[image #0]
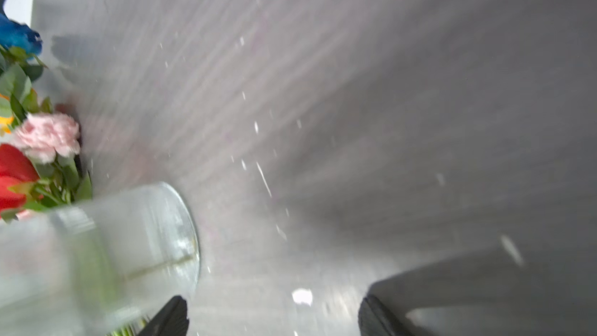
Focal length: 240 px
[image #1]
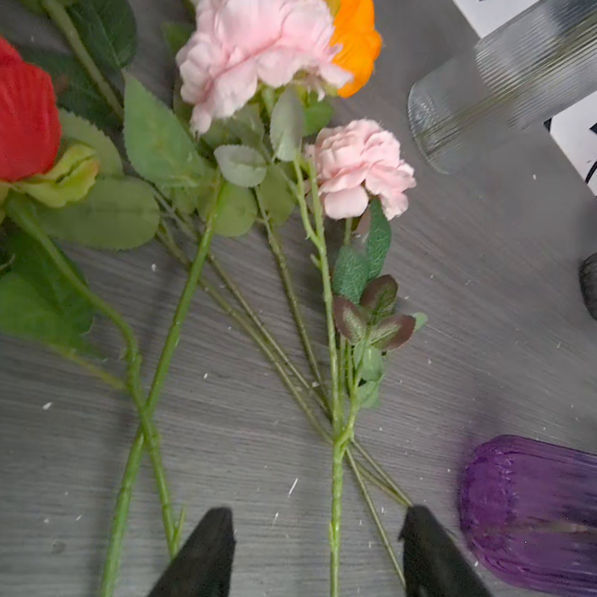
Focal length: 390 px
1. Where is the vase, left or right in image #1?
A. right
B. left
A
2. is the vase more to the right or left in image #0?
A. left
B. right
A
